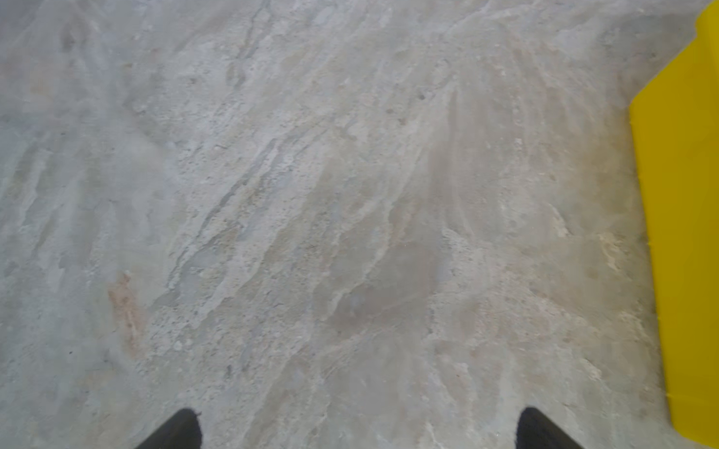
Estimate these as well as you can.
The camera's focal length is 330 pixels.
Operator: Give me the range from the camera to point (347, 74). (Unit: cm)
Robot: 28.4 centimetres.
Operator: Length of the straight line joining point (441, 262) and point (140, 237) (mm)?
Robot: 227 millimetres.
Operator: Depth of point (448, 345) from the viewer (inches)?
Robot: 8.5 inches.
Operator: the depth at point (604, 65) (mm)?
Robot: 270 millimetres.
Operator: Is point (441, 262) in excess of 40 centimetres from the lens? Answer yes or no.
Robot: No.
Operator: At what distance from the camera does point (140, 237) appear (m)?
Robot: 0.251 metres.
